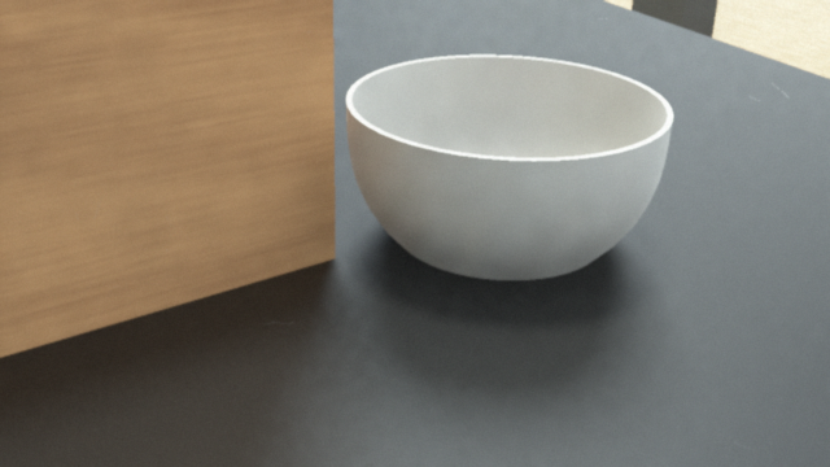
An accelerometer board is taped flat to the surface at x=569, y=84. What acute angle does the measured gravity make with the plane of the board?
about 2°
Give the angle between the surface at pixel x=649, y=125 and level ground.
about 87°
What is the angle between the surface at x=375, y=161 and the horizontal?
about 87°
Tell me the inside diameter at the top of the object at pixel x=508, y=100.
about 104 mm
